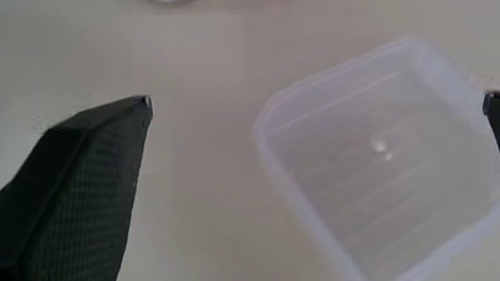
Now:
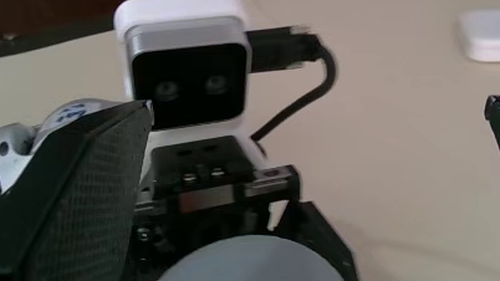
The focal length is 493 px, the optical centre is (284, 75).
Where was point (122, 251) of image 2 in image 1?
on the gripper
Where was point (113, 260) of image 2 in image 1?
on the gripper
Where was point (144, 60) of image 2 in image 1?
moved
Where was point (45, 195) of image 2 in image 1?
on the gripper
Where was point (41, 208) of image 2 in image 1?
on the gripper
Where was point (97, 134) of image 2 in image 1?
on the gripper
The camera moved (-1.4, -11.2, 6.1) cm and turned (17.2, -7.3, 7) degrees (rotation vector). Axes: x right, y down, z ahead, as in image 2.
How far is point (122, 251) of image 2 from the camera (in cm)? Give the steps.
Same point in image 1: it moves with the camera, so can't triangulate
Depth ≈ 8.4 cm
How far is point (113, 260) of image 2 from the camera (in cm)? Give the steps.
Same point in image 1: it moves with the camera, so can't triangulate
Depth ≈ 8.0 cm
